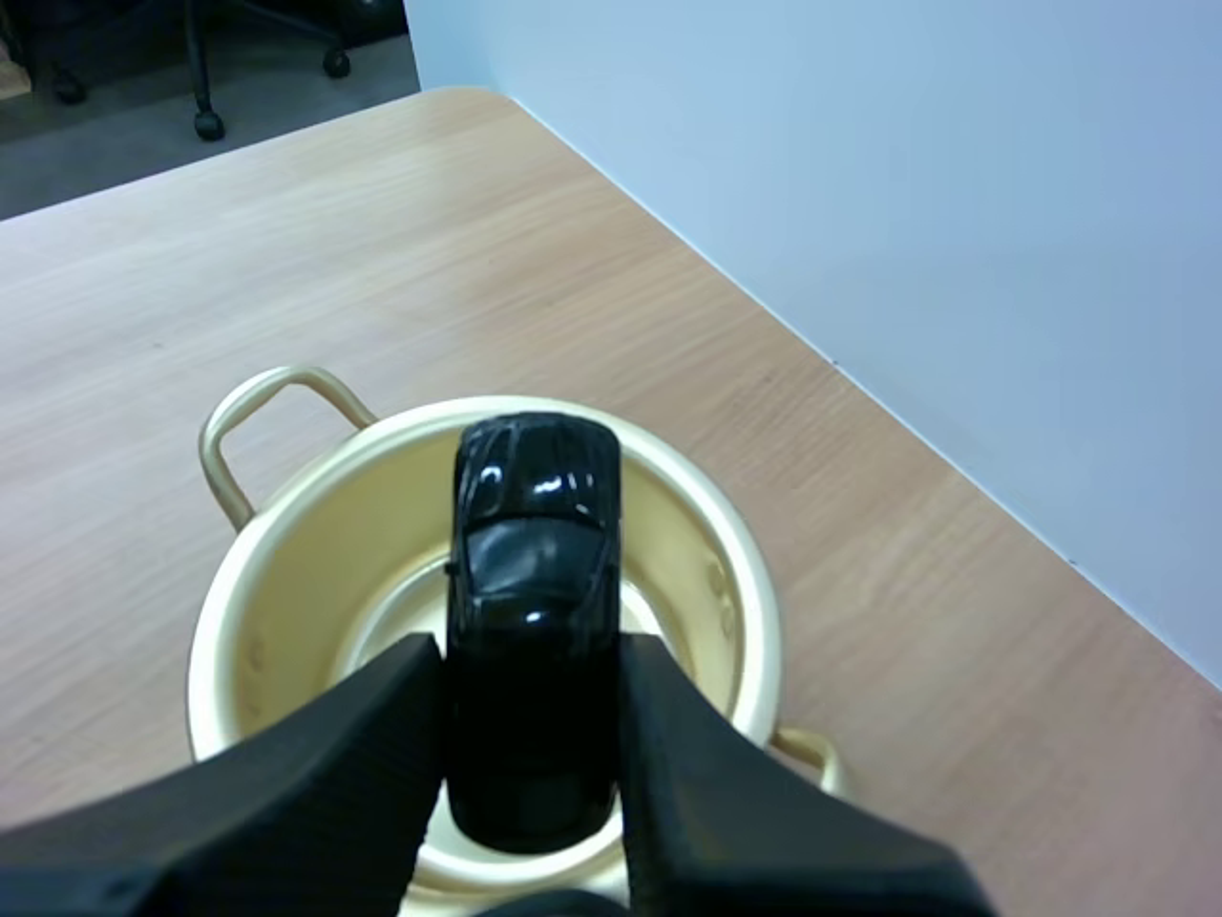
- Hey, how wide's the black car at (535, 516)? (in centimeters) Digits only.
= 2.6
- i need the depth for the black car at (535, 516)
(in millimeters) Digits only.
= 116
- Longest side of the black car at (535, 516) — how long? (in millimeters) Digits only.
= 70
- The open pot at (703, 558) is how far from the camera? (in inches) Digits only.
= 8.9
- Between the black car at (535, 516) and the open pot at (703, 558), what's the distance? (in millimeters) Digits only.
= 120
